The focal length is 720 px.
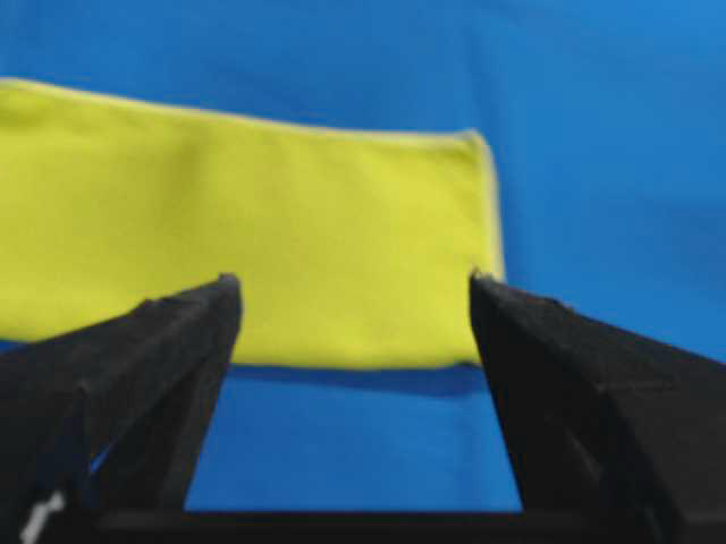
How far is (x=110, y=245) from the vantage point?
0.321 metres

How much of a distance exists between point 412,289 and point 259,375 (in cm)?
7.7

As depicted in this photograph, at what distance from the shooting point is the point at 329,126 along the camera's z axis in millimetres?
368

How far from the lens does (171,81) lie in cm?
38.0

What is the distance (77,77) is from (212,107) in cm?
7.5

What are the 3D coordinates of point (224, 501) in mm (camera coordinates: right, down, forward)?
(-51, 95, 292)

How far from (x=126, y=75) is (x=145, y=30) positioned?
3.1cm

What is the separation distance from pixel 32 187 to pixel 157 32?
0.381 ft

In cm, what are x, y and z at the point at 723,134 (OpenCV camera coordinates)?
(19.2, -6.9, 36.9)

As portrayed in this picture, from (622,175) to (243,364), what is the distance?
8.16 inches

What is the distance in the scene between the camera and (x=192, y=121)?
0.352 m

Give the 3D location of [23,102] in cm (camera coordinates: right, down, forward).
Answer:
(-16.3, -8.2, 35.7)

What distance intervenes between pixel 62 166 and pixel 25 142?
0.97 inches

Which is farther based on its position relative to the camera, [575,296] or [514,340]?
[575,296]

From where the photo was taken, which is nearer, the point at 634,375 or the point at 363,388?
the point at 634,375

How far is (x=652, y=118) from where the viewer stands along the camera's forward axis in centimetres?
37.2

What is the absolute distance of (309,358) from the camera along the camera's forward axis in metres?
0.299

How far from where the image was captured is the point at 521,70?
1.254 ft

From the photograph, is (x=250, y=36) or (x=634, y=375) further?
(x=250, y=36)

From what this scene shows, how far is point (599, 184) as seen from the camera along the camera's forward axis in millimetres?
357

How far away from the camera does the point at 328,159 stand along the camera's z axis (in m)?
0.337
